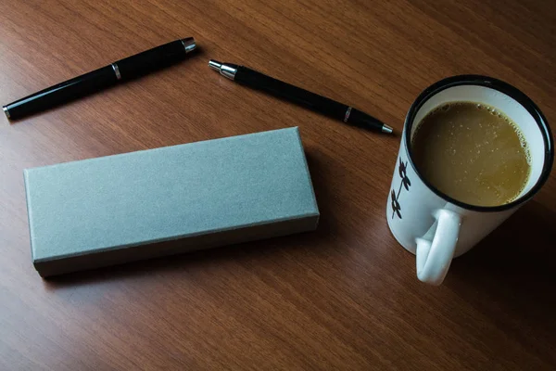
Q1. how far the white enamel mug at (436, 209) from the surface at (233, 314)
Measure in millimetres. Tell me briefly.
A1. Estimated: 146 millimetres.

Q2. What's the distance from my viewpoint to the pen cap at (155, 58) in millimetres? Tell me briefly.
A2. 732 millimetres or so.

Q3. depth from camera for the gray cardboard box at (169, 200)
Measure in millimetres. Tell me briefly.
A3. Estimated at 675 millimetres.

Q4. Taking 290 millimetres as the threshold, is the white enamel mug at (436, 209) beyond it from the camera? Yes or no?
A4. Yes.

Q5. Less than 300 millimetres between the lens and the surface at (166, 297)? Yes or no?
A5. No.

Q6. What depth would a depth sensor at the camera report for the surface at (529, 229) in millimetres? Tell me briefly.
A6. Maybe 708 millimetres.

